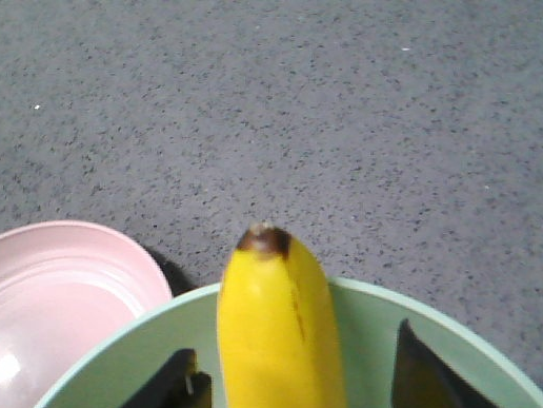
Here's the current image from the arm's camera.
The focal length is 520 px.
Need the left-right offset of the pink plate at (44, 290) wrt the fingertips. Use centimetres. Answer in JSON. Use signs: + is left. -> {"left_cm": 15.4}
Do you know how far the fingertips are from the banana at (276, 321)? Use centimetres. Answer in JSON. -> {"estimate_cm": 4.1}
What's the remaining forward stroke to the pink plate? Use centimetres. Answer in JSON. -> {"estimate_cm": 19.1}
